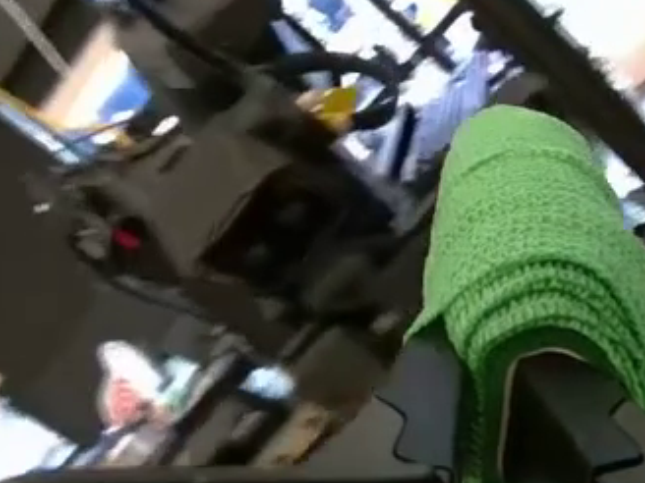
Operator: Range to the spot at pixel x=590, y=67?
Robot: 465 millimetres
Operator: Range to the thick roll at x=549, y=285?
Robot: 87 millimetres
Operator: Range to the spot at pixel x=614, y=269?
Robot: 91 millimetres
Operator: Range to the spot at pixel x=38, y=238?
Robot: 3410 millimetres
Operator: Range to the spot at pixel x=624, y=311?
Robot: 88 millimetres
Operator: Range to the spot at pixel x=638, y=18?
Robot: 2647 millimetres
